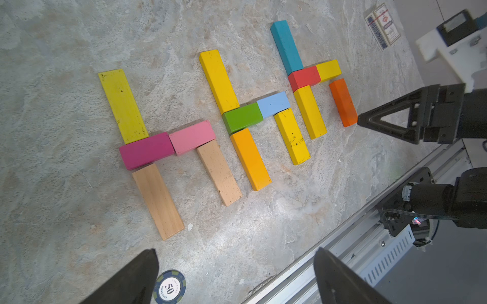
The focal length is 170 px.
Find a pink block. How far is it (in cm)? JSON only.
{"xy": [195, 135], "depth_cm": 24.4}
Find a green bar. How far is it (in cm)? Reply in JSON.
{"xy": [242, 117], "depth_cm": 27.0}
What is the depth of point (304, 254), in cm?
28.9
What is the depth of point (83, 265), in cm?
19.2
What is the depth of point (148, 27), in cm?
24.1
